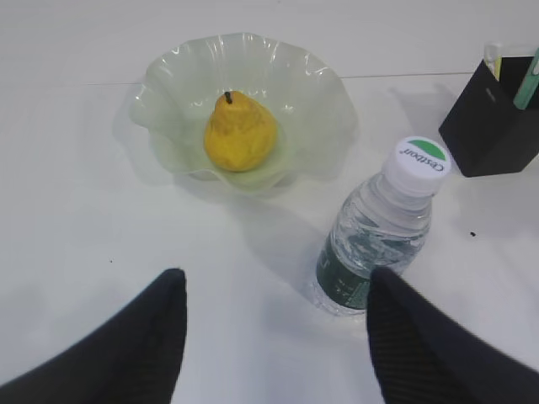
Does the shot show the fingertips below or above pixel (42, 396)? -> above
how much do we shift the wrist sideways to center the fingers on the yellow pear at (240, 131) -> left by 3.1cm
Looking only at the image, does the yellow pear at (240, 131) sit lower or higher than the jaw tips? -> higher
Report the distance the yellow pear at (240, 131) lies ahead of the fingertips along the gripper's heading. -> about 26.9cm
